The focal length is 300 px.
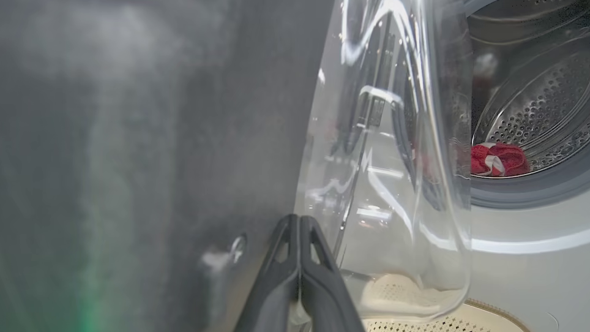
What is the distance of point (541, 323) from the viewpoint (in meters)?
0.49

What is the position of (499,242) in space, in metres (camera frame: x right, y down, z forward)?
(0.322, 0.122, 0.451)

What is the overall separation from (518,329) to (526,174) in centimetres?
25.3

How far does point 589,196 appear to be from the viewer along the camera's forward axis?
1.248 ft

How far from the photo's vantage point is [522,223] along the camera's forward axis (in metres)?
0.43

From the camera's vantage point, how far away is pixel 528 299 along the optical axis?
1.569ft

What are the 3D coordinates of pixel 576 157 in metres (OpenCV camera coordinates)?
(0.398, -0.013, 0.396)

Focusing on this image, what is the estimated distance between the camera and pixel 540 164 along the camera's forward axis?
43.5cm

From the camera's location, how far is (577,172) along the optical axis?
1.240ft

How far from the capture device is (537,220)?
420 mm

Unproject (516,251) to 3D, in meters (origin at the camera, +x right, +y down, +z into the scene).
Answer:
(0.347, 0.134, 0.445)

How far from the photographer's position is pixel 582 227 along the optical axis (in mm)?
396

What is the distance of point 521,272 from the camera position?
1.504 feet
